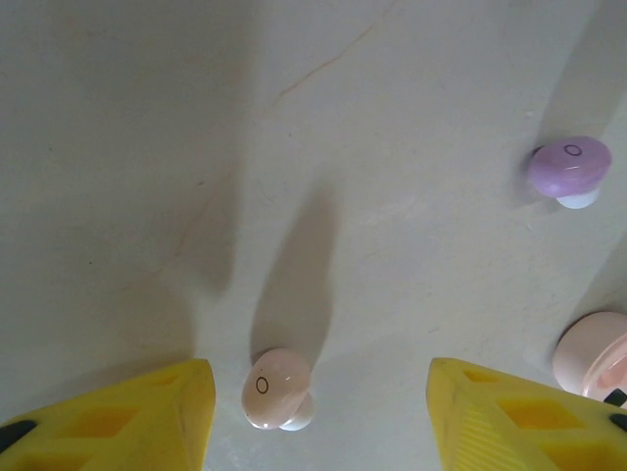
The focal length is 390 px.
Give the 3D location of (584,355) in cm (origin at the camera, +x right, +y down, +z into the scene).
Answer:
(10.3, 4.6, 14.5)

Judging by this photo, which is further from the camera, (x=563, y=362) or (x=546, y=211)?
(x=563, y=362)

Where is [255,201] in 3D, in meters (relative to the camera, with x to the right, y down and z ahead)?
(-0.013, -0.008, 0.087)

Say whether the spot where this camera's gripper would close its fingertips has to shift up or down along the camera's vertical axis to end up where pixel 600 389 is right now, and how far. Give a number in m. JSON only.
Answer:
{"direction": "down", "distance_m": 0.024}

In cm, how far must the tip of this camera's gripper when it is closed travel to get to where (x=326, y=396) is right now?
3.2

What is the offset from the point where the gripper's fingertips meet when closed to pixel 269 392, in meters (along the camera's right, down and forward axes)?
(-0.013, 0.004, 0.002)

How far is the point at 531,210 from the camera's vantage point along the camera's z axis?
119 mm

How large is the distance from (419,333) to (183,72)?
100 millimetres

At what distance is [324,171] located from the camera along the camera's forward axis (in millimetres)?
90

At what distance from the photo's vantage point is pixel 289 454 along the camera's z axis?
4.96 inches

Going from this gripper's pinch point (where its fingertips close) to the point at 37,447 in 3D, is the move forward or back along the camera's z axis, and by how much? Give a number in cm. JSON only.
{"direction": "back", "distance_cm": 3.6}

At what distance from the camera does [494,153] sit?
0.105 metres

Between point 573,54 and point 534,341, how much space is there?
103 mm

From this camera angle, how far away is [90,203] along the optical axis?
76mm

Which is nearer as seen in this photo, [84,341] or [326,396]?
[84,341]

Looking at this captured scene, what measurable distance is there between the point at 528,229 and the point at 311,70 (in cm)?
8.7

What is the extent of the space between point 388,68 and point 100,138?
0.061 metres

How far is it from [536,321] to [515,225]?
48 mm

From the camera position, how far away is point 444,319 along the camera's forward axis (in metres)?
0.125

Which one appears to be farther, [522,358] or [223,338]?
[522,358]

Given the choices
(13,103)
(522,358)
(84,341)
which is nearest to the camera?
(13,103)

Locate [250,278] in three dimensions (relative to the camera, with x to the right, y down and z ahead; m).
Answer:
(-0.016, 0.011, 0.095)

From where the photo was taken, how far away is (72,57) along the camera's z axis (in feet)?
0.215

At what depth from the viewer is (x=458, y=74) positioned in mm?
92

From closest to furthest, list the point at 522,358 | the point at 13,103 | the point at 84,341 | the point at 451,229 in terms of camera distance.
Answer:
the point at 13,103 → the point at 84,341 → the point at 451,229 → the point at 522,358

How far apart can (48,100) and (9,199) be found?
2.0 centimetres

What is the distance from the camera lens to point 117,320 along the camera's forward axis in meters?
0.087
